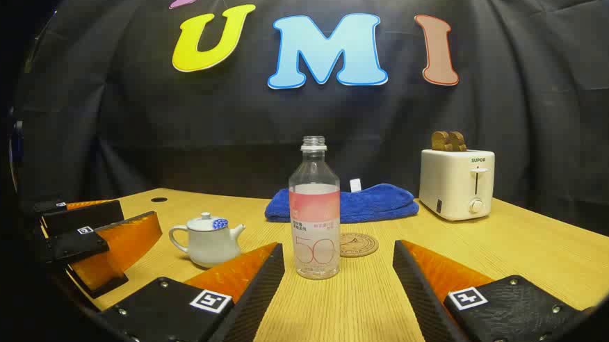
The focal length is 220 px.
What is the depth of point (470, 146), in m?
0.638
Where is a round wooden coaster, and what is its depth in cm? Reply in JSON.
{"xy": [358, 243], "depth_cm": 33.3}
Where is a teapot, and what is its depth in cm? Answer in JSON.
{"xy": [213, 245], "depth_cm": 22.7}
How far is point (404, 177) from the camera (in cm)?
64.0
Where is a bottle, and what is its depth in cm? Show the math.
Position in the image: (315, 185)
Edge pixels: (290, 207), (339, 207)
Size in the image = 339 − 290 = 49 px
True size ≈ 5.3 cm
Distance = focal length × true size / size in the image = 220 × 5.3 / 49 = 23.8 cm
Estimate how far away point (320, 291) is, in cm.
20.8
